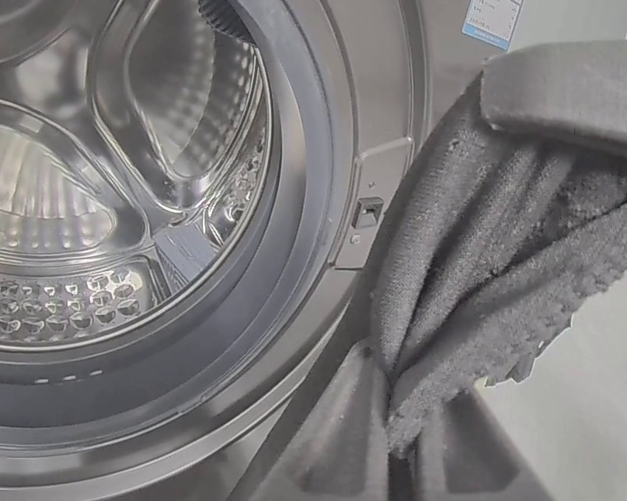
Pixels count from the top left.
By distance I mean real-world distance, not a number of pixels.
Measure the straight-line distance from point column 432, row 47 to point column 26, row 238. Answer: approx 0.474 m
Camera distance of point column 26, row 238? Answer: Roughly 0.435 m.
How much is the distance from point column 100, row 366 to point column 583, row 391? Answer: Straight line: 0.915 m.
